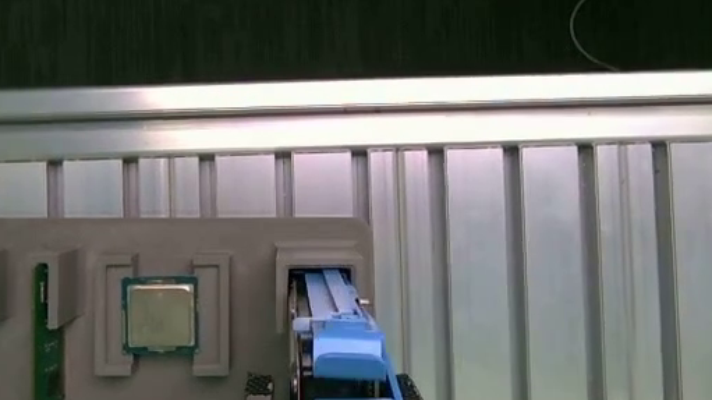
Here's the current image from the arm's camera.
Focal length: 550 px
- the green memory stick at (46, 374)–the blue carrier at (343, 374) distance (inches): 7.4
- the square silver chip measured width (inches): 1.4
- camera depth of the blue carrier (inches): 5.3
